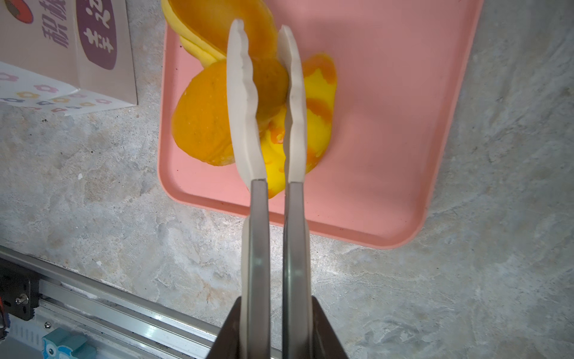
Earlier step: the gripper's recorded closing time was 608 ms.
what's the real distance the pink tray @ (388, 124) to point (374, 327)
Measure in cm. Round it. 19
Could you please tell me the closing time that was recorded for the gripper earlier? The recorded closing time was 608 ms.
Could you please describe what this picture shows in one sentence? A gripper with two pale, wavy-edged jaws is reaching over some yellow and orange bread-like items on a pink tray.
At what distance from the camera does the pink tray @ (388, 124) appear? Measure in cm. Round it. 18
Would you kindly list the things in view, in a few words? Gripper jaws, pink tray, bread-like items, printed box, metal rail.
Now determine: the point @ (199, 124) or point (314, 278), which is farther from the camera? point (314, 278)
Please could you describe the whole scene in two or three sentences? A pink tray holding yellow and orange bread-like items rests on a mottled grey surface, with a gripper's two long jaws reaching over them. A pale box with printed characters and small flowers sits at the upper left. A metal rail runs across the lower left corner.
